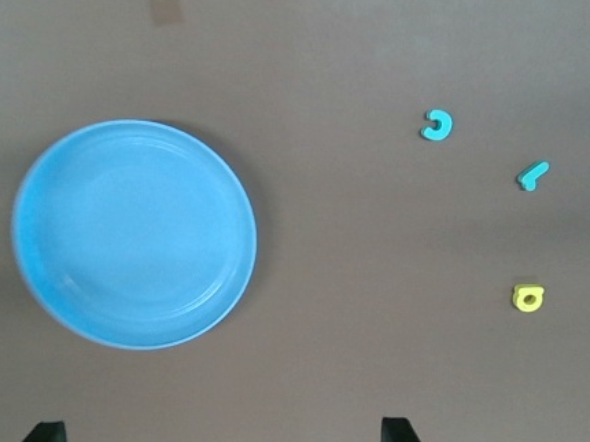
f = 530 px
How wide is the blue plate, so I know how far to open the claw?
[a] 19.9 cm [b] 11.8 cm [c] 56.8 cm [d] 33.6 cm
[a] 19.9 cm
